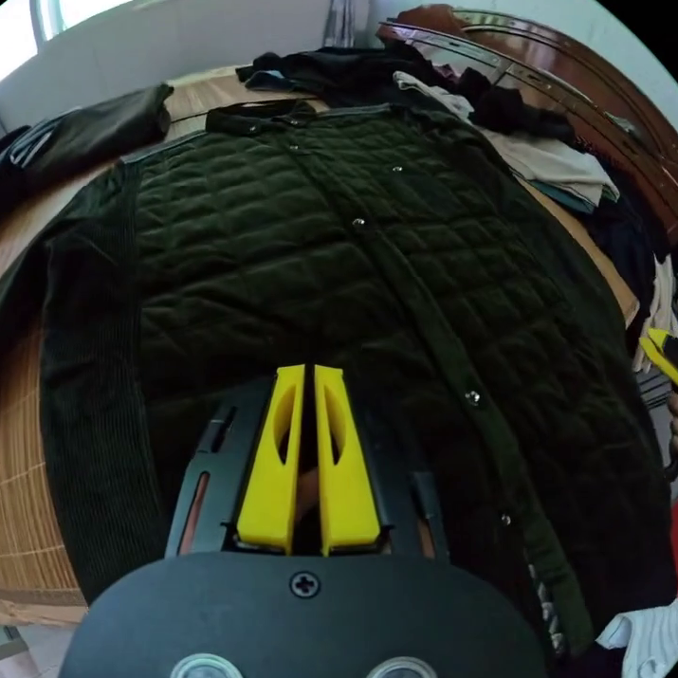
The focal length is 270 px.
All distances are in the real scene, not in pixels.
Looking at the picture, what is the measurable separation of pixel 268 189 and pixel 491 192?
0.332m

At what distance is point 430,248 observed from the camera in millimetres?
272

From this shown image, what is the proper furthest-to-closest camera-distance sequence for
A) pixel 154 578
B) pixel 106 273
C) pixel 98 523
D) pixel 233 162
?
1. pixel 233 162
2. pixel 106 273
3. pixel 98 523
4. pixel 154 578

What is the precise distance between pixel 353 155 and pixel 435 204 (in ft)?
0.501

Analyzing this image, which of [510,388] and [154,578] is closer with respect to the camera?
[154,578]

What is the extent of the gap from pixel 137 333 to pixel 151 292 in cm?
4.4

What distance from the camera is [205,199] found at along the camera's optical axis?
27.8 centimetres

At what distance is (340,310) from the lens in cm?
22.1

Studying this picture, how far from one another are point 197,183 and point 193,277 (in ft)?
0.588

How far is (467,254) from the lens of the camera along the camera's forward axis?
0.925ft

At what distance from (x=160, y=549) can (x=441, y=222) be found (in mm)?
419

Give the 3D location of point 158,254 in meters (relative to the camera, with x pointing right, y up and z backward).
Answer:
(-0.179, 0.092, -0.227)

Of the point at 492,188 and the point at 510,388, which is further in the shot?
the point at 492,188

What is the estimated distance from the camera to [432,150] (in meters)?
0.399

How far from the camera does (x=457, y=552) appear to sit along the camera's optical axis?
0.144 metres

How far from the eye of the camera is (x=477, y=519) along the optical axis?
0.516 ft

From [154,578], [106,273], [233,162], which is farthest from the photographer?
[233,162]

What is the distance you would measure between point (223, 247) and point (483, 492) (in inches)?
12.28

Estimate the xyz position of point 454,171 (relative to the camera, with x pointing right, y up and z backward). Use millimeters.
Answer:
(192, 276, -376)

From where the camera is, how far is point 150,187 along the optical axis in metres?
0.287

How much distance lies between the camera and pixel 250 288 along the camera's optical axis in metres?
0.220

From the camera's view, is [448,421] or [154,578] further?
[448,421]

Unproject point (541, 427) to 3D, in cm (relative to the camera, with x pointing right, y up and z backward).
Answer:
(18.8, -7.1, -19.6)
